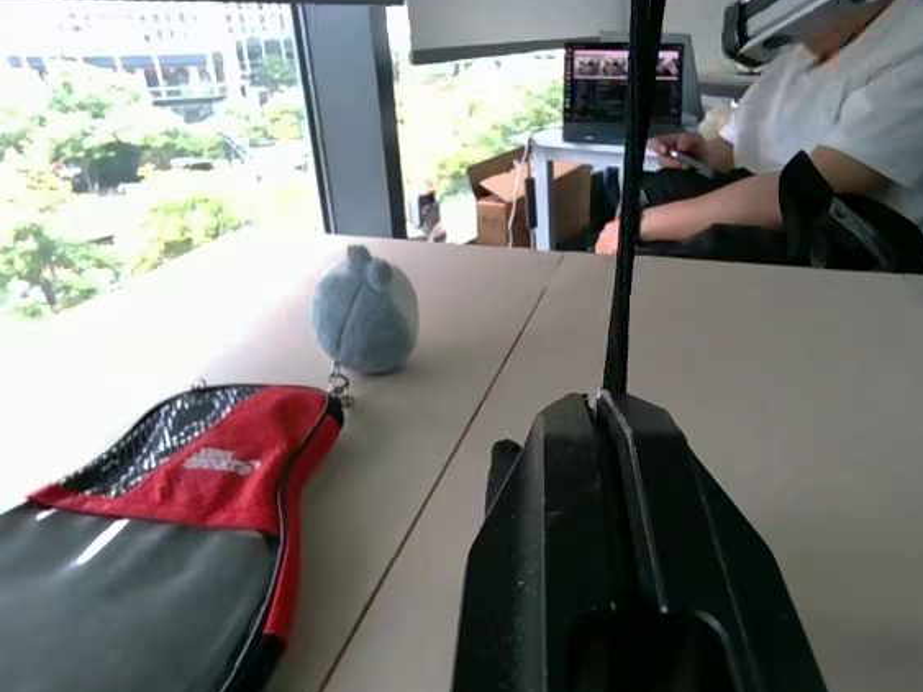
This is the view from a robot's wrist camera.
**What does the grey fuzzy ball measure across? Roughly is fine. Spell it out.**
seven centimetres

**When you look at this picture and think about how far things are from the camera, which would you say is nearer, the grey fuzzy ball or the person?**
the grey fuzzy ball

